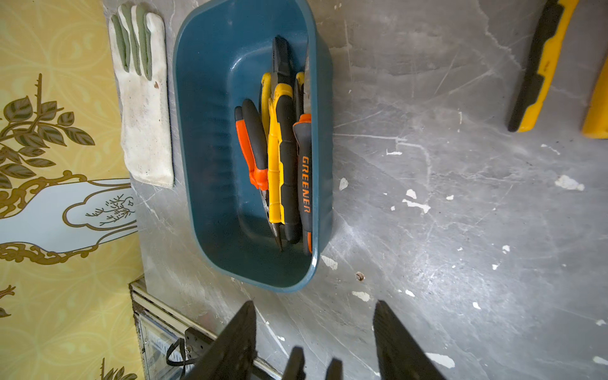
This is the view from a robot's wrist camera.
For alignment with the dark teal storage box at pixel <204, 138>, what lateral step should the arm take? Probably 12.5 cm to the left.
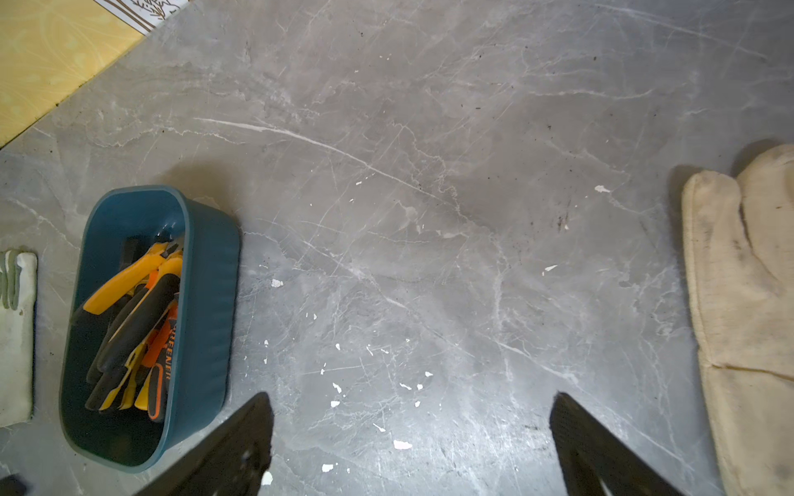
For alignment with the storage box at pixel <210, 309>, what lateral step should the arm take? Probably 19.5 cm to the left.
